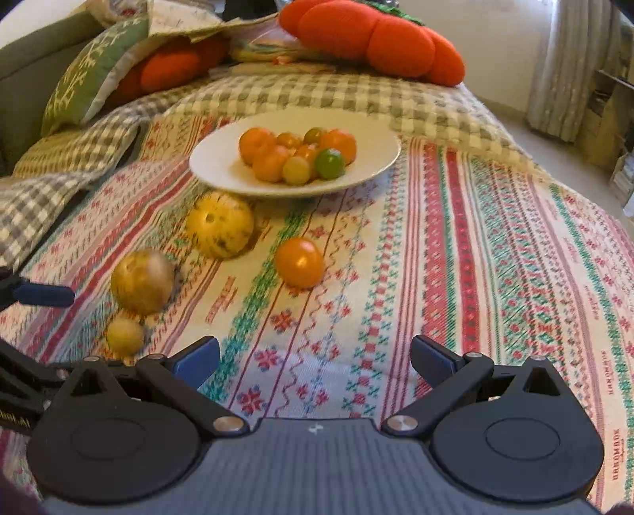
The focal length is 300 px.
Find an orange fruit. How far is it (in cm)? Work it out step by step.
Pixel: (299, 262)
Endpoints: (282, 242), (317, 284)
Size in pixels = √((317 − 282)² + (284 − 242)²) = 55 px
True size ≈ 3.6 cm
Distance from the camera = focal length × true size ÷ size in pixels = 300 × 3.6 ÷ 55 = 19.6 cm
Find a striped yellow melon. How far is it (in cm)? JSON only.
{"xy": [220, 223], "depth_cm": 20.3}
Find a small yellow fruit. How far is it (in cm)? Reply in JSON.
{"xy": [125, 337], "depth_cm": 16.0}
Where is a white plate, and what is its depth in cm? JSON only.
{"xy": [214, 166], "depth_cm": 26.7}
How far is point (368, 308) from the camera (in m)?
0.190
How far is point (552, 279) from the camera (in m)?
0.200
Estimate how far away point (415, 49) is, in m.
0.346
